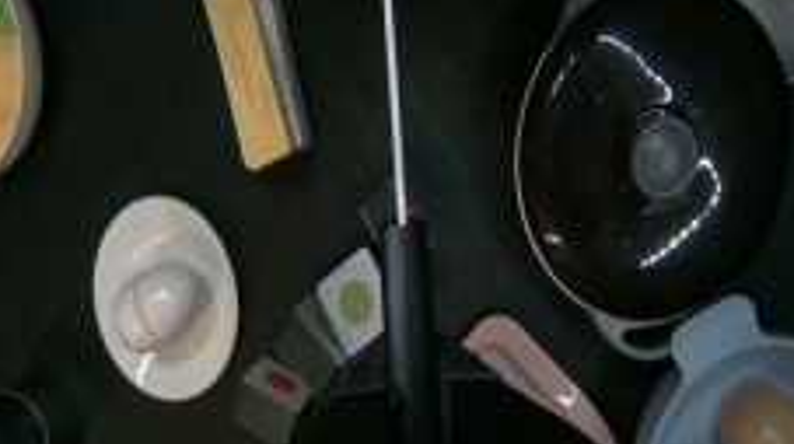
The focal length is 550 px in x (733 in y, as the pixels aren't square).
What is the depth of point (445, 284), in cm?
32.8
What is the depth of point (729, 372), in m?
0.305
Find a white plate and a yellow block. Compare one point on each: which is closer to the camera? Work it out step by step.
White plate: pixel (152, 232), depth ~ 35.1 cm
Yellow block: pixel (257, 103), depth ~ 29.9 cm
Comparison: 29.9 < 35.1
Closer: yellow block
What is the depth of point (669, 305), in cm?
25.2
